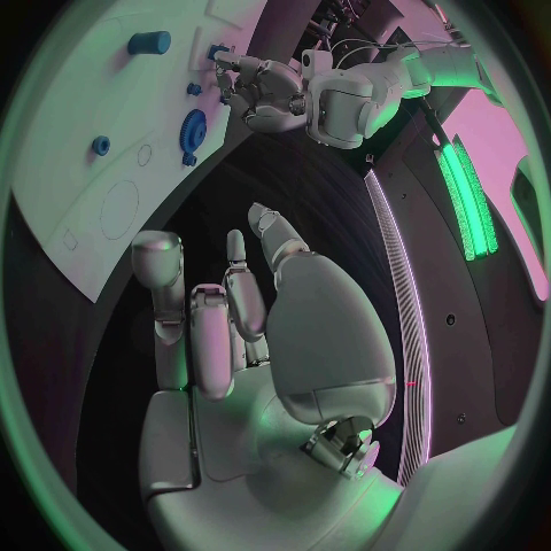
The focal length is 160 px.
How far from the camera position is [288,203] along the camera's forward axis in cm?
97.6

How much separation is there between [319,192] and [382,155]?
2.356 metres

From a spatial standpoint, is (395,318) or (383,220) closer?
(395,318)

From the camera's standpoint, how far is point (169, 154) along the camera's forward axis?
0.572ft

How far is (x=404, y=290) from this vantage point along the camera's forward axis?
3.769 feet

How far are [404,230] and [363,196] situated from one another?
0.776m

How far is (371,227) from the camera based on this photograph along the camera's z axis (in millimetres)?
1583

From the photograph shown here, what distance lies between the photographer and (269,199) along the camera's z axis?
2.952 feet

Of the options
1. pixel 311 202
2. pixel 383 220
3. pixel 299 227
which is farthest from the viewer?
pixel 383 220

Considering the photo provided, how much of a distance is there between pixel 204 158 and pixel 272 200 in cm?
65.5

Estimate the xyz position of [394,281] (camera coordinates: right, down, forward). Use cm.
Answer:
(125.7, 4.6, 129.0)

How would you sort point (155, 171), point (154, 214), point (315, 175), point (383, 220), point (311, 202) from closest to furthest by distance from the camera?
1. point (155, 171)
2. point (154, 214)
3. point (311, 202)
4. point (315, 175)
5. point (383, 220)

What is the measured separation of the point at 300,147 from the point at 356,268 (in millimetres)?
1275

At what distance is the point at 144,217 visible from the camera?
0.597ft

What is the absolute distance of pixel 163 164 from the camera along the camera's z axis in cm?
17.4

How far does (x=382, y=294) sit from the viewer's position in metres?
1.136

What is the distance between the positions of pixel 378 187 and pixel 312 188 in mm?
1724

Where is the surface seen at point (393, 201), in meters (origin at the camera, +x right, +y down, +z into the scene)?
(1.712, -0.843, 1.684)

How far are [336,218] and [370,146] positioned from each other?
2.253 meters

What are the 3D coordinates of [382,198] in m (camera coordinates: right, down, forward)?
(1.684, -0.948, 1.872)

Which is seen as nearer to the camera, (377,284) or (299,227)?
(299,227)

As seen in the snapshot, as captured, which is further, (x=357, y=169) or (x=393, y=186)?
(x=357, y=169)

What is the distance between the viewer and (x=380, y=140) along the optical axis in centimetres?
207.4
